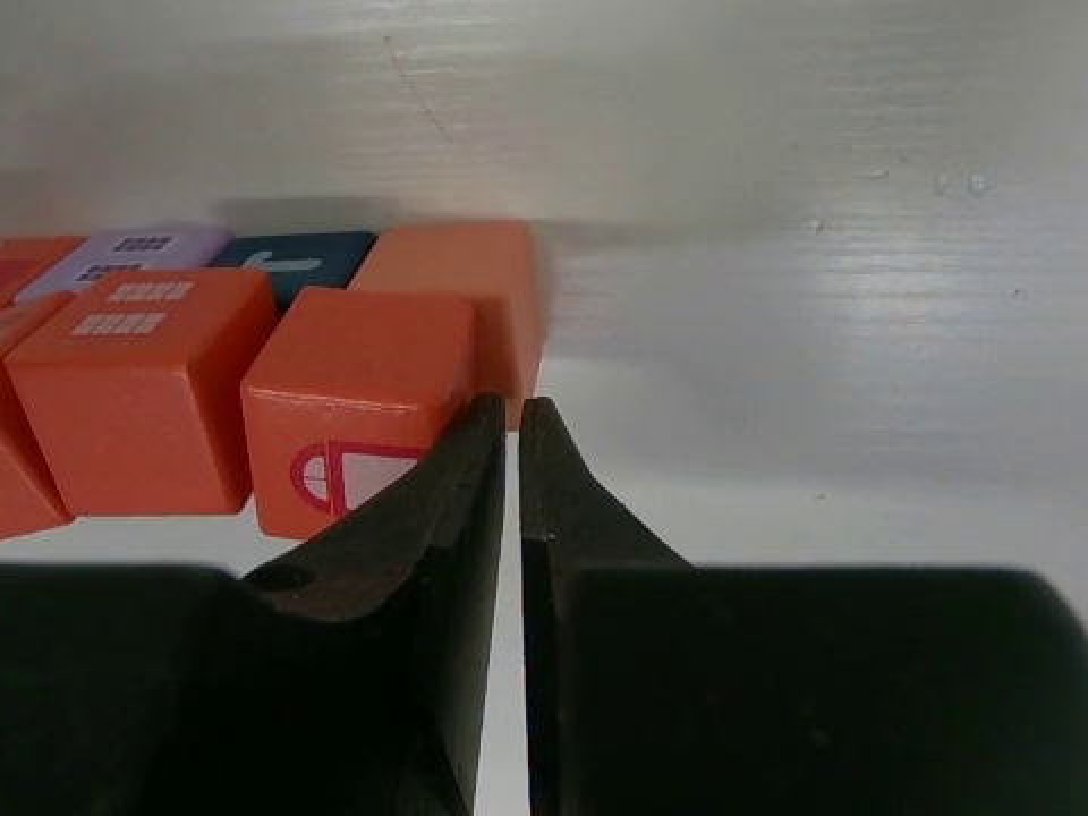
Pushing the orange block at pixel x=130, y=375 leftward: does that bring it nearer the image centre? no
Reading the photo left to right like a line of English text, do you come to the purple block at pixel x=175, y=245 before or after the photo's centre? before
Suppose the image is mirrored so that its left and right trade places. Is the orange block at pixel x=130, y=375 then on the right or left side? right
